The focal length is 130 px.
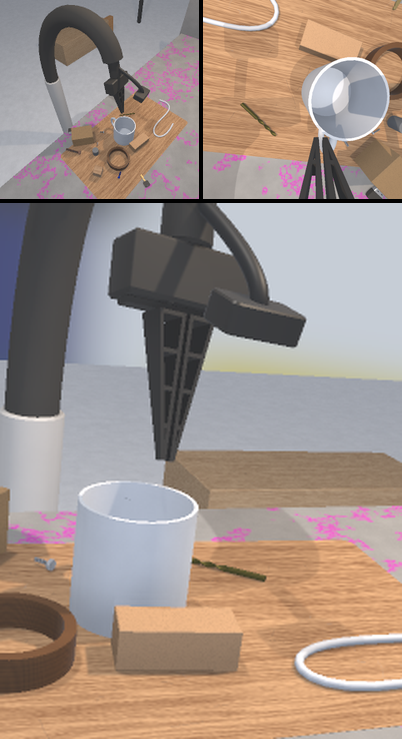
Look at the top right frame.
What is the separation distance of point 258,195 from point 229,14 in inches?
12.18

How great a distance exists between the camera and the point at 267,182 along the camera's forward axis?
0.805 feet

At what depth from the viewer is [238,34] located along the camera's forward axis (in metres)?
0.20

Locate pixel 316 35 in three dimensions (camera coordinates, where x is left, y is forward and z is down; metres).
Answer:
(-0.020, 0.181, -0.089)

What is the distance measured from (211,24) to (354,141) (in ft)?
1.00

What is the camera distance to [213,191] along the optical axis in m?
0.24

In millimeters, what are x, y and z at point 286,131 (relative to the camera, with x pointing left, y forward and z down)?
(27, 232, 56)

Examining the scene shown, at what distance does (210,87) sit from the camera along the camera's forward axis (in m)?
0.21

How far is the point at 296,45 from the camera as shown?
21.1 centimetres

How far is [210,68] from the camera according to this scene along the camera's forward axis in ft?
0.68

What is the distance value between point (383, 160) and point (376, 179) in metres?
0.03

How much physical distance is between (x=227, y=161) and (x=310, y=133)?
153 mm

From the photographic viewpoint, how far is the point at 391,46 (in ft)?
0.66

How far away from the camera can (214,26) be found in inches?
7.80

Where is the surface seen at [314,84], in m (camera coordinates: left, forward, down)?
(-0.012, 0.131, -0.015)

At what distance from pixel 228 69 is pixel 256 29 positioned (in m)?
0.07

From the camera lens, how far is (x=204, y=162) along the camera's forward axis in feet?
0.75
